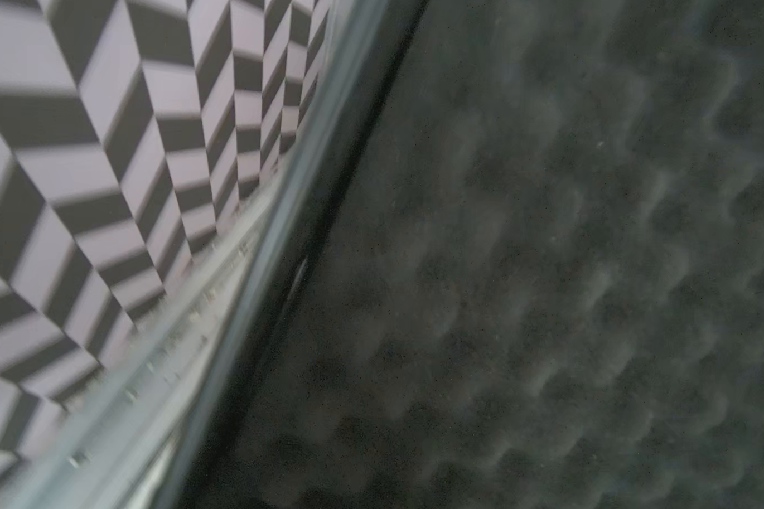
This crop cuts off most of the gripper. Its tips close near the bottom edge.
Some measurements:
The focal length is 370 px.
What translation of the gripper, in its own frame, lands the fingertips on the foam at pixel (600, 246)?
71mm right; 53mm up; 34mm forward
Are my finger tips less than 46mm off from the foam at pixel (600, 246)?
nope
